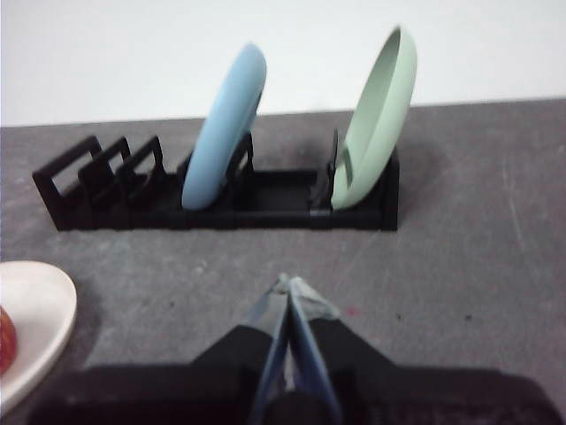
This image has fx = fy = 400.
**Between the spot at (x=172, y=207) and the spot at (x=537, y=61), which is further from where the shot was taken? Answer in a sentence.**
Checking the spot at (x=537, y=61) against the spot at (x=172, y=207), the farther from the camera turns out to be the spot at (x=537, y=61).

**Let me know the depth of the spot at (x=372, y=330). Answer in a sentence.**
Along the camera's viewing axis, the spot at (x=372, y=330) is 12.4 inches out.

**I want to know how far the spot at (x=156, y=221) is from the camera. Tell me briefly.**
The spot at (x=156, y=221) sits 18.3 inches from the camera.

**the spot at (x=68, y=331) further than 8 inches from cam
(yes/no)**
Yes

